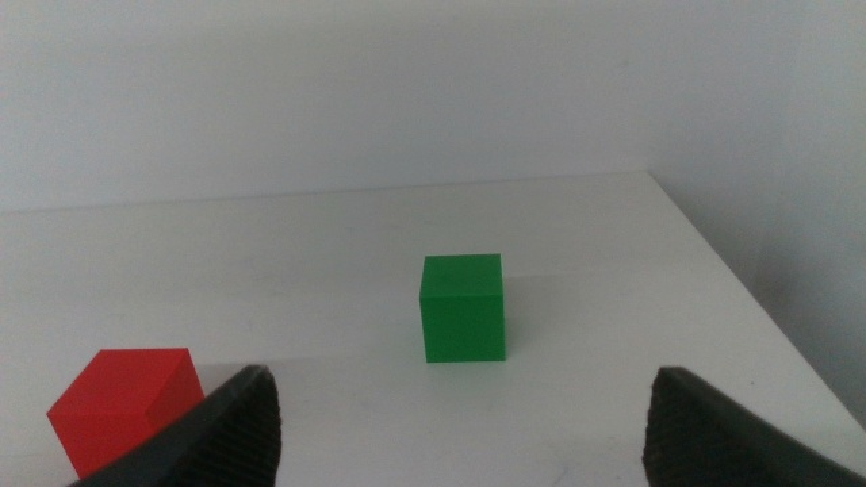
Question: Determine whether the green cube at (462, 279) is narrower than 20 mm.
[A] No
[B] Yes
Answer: A

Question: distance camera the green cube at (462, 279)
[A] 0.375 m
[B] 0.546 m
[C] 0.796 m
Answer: A

